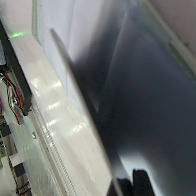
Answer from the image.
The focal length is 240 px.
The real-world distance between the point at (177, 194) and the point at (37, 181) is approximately 510mm.
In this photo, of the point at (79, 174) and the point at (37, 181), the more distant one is the point at (37, 181).
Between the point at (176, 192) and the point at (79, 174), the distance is 154mm.
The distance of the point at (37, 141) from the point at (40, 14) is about 262mm.
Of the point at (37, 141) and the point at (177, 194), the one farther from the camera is the point at (37, 141).
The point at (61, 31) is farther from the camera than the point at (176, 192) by 37mm.
